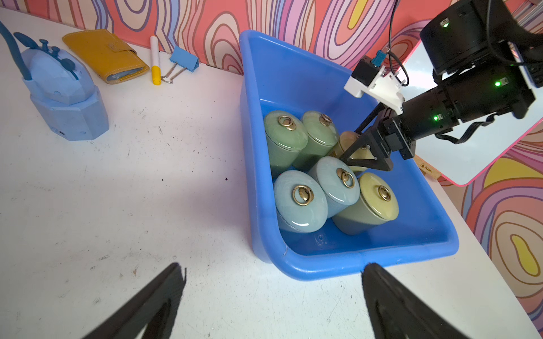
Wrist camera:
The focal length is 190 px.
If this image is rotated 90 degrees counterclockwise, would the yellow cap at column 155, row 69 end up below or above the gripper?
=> below
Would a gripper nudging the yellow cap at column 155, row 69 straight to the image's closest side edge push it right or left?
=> left
